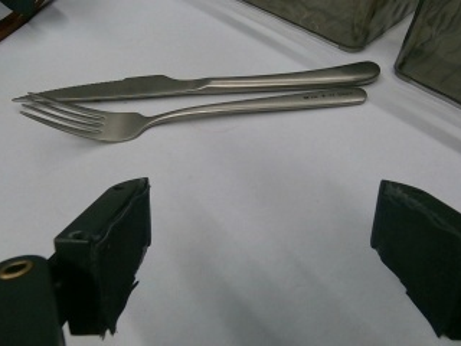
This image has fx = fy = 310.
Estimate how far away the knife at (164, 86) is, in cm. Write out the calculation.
Physical span ≈ 21.7 cm
Endpoints: (41, 94), (379, 73)
Apparent span = sqrt((379 - 41)^2 + (94 - 73)^2) = 339 px
Distance from the camera = focal length * physical span / apparent span = 310 * 21.7 / 339 = 19.8 cm
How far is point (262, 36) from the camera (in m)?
0.231
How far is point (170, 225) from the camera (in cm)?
14.6
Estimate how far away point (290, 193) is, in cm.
15.1
